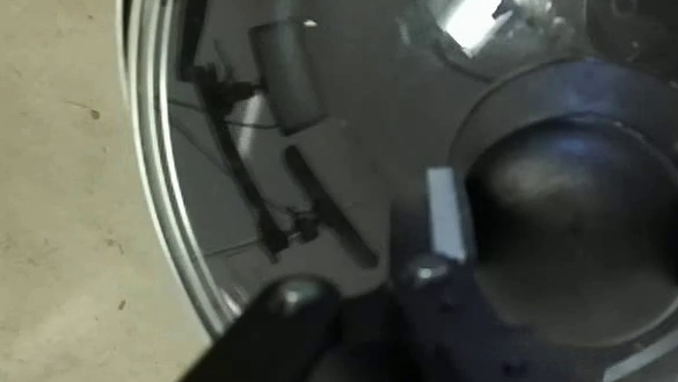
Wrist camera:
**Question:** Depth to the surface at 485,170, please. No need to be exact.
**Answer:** 0.17 m

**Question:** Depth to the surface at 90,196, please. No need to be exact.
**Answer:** 1.47 m

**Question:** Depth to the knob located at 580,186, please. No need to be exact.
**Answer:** 0.16 m

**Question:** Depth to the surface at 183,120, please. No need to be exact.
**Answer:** 0.26 m

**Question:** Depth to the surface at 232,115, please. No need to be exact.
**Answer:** 0.26 m

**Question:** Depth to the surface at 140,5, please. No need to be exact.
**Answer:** 0.24 m

